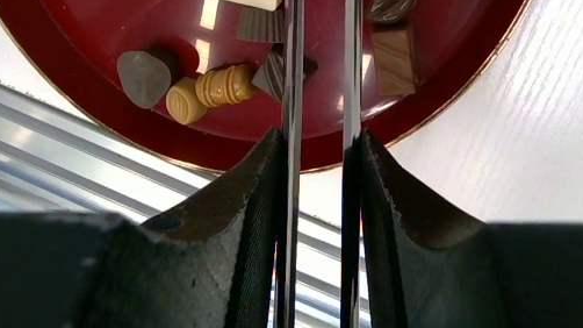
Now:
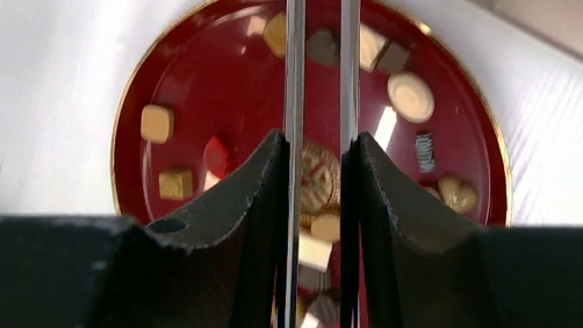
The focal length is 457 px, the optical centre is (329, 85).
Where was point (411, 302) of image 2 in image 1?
on the gripper
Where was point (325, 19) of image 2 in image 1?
out of view
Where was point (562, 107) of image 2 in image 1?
out of view
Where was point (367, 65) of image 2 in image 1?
out of view
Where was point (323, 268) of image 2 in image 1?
[270, 5]
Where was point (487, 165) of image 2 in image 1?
out of view
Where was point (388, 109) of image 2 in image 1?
out of view
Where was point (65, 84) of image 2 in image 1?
out of view
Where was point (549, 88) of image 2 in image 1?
out of view
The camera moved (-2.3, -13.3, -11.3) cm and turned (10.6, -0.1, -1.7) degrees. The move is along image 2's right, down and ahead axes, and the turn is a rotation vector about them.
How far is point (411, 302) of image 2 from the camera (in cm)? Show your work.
Same point in image 1: it moves with the camera, so can't triangulate
Depth by eye ≈ 5.8 cm
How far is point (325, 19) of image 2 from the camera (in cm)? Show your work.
Same point in image 1: out of view, so can't triangulate
Depth by eye ≈ 32.6 cm
